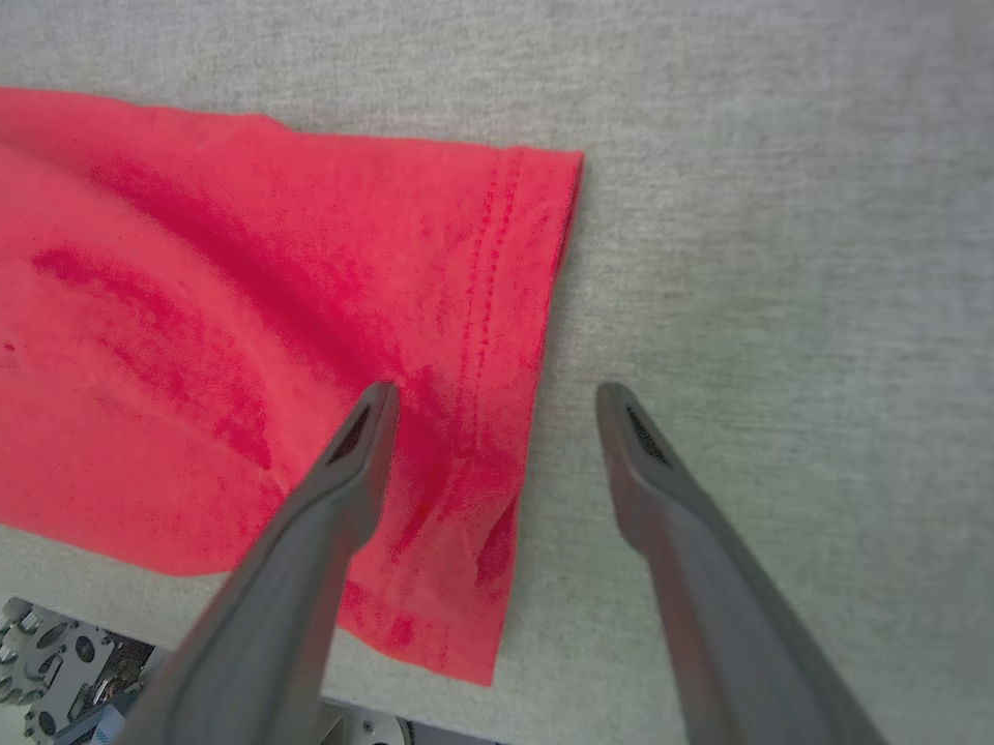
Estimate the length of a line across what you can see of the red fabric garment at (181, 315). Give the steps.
Real span: about 14.6 cm
Edges: (151, 569), (206, 113)
Span in pixels = sqrt((206 - 151)^2 + (569 - 113)^2) = 459 px
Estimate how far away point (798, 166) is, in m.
0.107
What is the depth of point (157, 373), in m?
0.151
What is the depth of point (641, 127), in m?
0.114
